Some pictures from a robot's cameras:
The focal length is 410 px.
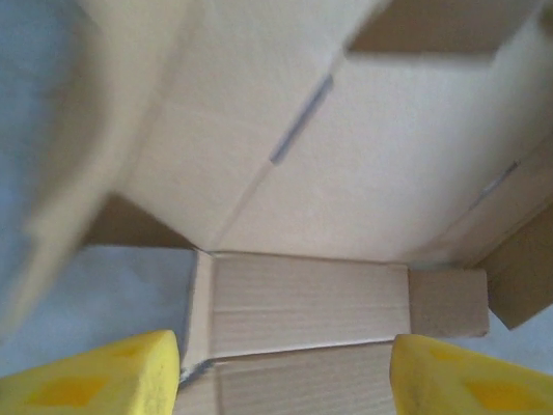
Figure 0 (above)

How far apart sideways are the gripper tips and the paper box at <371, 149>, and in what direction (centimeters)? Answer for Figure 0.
right: 3.7 centimetres
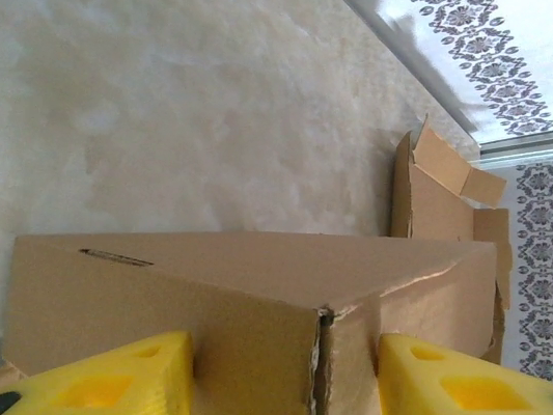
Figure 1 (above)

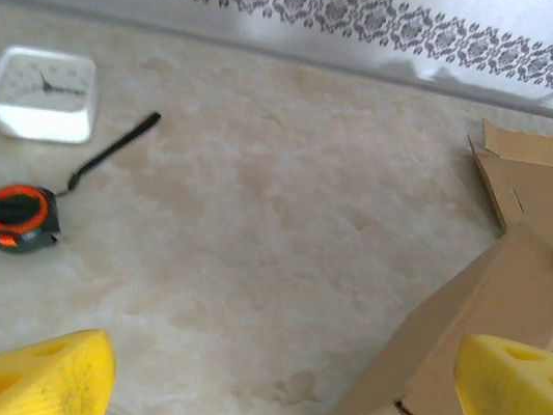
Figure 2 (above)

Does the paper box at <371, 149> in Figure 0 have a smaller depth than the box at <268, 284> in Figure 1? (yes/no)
no
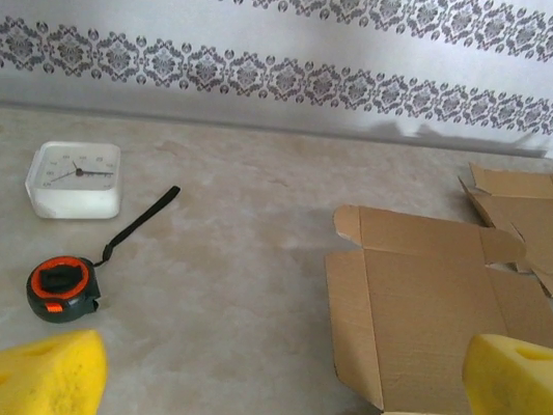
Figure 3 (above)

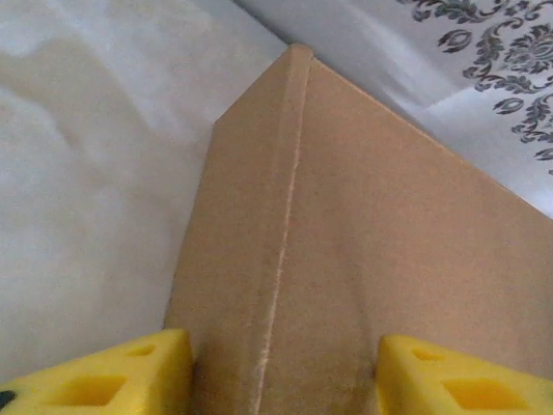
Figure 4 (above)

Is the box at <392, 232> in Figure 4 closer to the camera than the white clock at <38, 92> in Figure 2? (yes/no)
yes
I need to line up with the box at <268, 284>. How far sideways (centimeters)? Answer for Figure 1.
left: 0.4 centimetres
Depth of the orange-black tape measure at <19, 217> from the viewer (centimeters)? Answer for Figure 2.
32.2 centimetres
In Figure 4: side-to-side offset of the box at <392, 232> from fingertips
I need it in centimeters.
right: 3.0 centimetres
